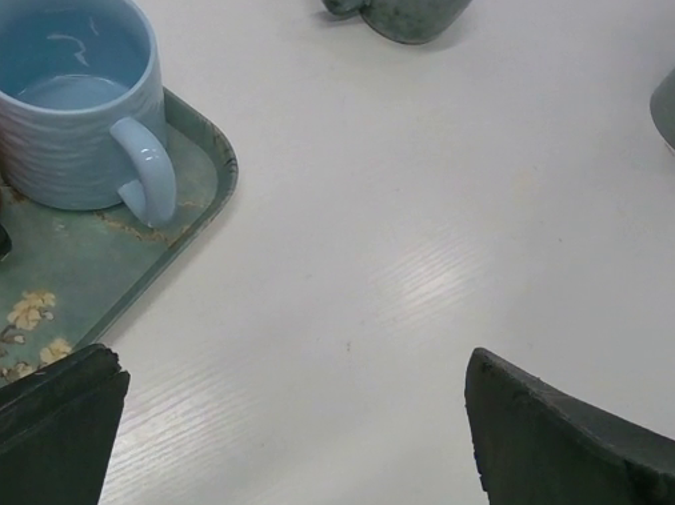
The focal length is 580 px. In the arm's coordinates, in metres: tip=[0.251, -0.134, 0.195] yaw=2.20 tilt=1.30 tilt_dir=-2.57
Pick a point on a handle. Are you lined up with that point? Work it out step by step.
Handle: at (150, 192)
Spot straight below the gripper: (230, 451)
Offset right in the picture ≈ -0.053 m
Offset up in the picture ≈ 0.116 m
Picture right, in the arm's axes = (cos(yaw), sin(yaw)) = (cos(2.20), sin(2.20)) = (-0.589, 0.808)
Picture up, in the arm's axes = (-sin(yaw), cos(yaw)) = (-0.808, -0.589)
Move = offset right × picture right + offset up × picture up = -0.053 × (-0.589, 0.808) + 0.116 × (-0.808, -0.589) = (-0.063, -0.111) m
Goal = tip + move = (0.251, -0.134) + (-0.063, -0.111) = (0.188, -0.245) m
Distance to move = √((-0.063)² + (-0.111)²) = 0.128 m
Lined up (within 0.02 m)? 0.128 ≥ 0.02, so no
